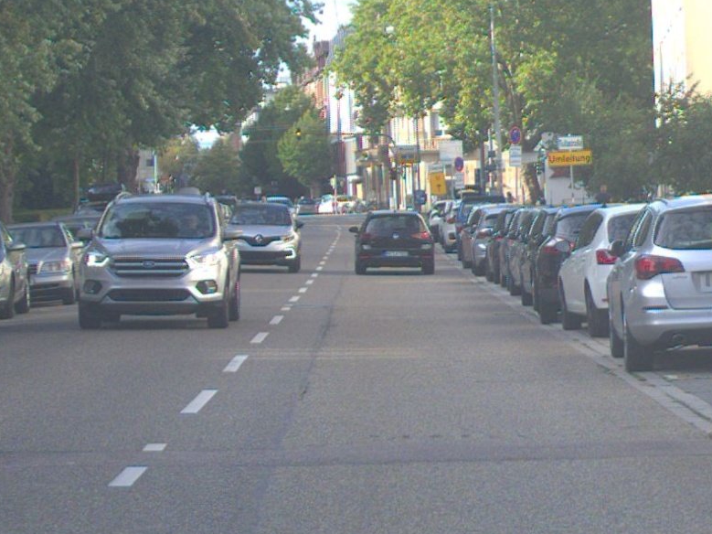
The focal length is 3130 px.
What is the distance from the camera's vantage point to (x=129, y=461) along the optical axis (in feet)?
61.1

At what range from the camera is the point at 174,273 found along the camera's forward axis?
38615 mm

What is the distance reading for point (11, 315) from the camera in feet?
133

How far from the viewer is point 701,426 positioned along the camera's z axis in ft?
67.9

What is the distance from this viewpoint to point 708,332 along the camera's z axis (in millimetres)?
25919

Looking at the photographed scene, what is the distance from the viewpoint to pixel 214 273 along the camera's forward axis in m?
38.6

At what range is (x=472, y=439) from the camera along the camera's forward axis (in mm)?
19986

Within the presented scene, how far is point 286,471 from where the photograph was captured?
704 inches
